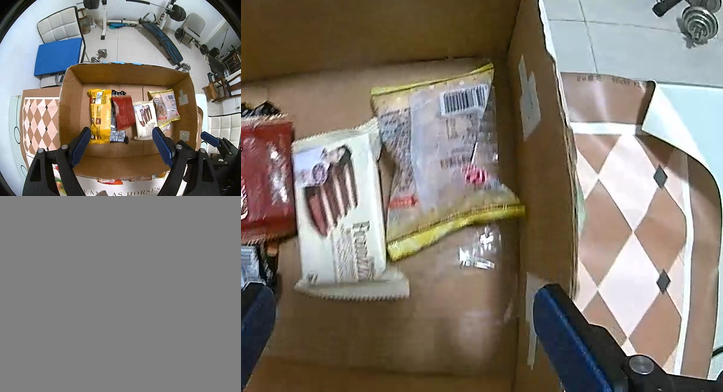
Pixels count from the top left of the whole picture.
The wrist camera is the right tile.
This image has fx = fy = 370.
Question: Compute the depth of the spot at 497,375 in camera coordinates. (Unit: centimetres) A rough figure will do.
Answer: 26 centimetres

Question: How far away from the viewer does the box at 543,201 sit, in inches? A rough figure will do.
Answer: 8 inches

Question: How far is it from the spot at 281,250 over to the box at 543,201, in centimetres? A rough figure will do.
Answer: 21 centimetres

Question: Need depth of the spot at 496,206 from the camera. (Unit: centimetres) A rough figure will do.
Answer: 23 centimetres

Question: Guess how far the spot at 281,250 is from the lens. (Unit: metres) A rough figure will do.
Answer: 0.26 metres

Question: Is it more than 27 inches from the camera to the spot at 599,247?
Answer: nope

